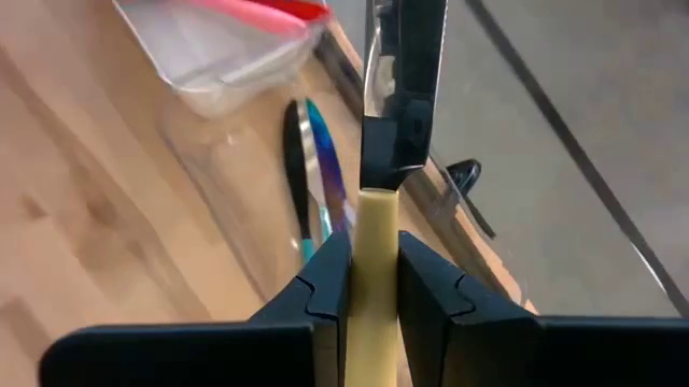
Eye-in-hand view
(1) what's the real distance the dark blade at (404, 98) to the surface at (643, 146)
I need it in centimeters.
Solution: 202.6 cm
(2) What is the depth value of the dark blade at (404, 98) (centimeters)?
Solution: 8.8 cm
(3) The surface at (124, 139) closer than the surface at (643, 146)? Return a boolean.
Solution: True
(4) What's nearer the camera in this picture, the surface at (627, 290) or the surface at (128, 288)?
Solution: The surface at (128, 288)
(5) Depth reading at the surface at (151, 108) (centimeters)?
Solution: 31.1 cm
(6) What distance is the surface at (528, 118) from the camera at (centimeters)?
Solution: 145.6 cm
